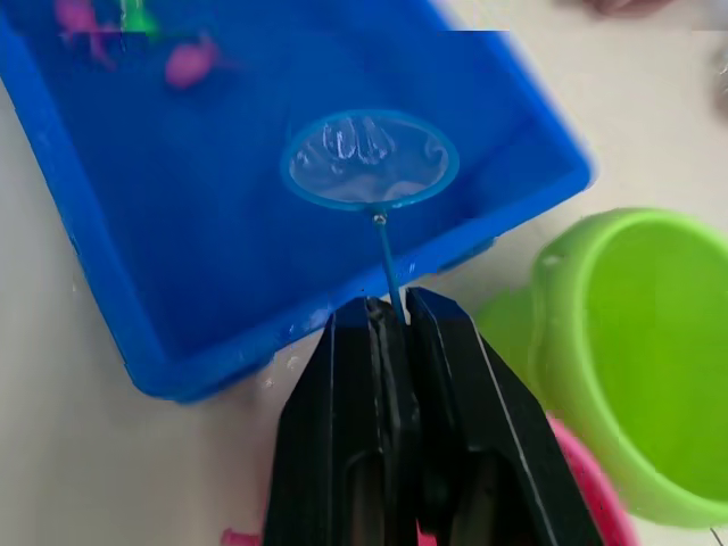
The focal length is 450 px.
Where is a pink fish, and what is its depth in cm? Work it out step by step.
Location: (190, 63)
Edges: (165, 75), (219, 51)
Size in pixels = √((219 − 165)² + (75 − 51)²) = 59 px
Real size ≈ 3.4 cm
Distance = focal length × real size / size in pixels = 450 × 3.4 / 59 = 25.9 cm
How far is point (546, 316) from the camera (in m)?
0.166
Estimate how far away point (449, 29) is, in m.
0.237
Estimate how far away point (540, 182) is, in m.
0.227
